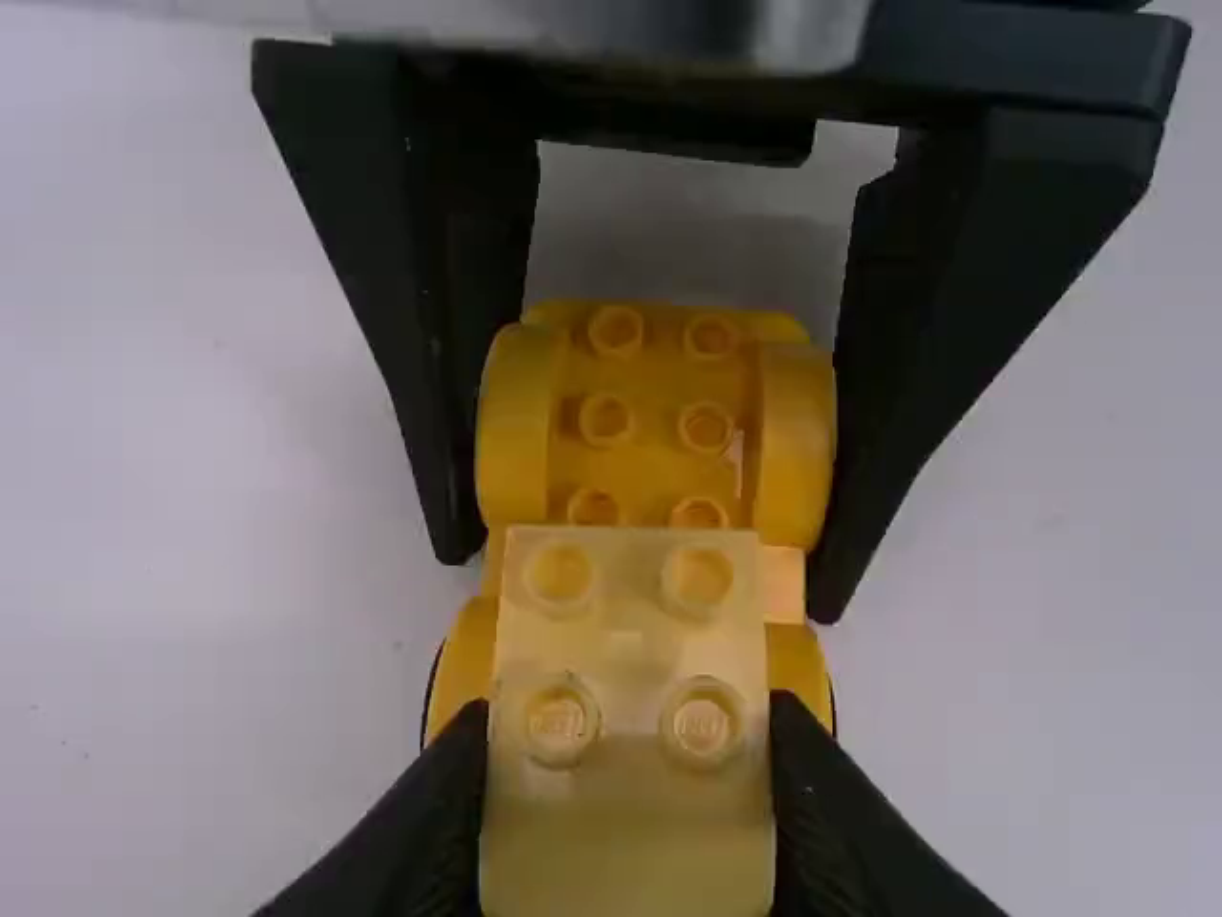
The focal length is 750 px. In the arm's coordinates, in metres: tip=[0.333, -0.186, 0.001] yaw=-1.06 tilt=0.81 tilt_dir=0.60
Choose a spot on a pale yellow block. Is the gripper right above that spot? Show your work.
Pale yellow block: at (629, 824)
Where the gripper would land: (631, 736)
Gap right in the picture ≈ 0.001 m
Gap up in the picture ≈ -0.009 m
Picture right, in the arm's axes = (cos(yaw), sin(yaw)) = (cos(-1.06), sin(-1.06)) = (0.489, -0.872)
Picture up, in the arm's axes = (-sin(yaw), cos(yaw)) = (0.872, 0.489)
Move = gap right · picture right + gap up · picture up = 0.001 · (0.489, -0.872) + (-0.009) · (0.872, 0.489) = (-0.007, -0.005) m
New position = tip + move = (0.333, -0.186) + (-0.007, -0.005) = (0.326, -0.191) m
Distance to move = √((-0.007)² + (-0.005)²) = 0.009 m
Lined up (within 0.02 m)? 0.009 < 0.02, so yes
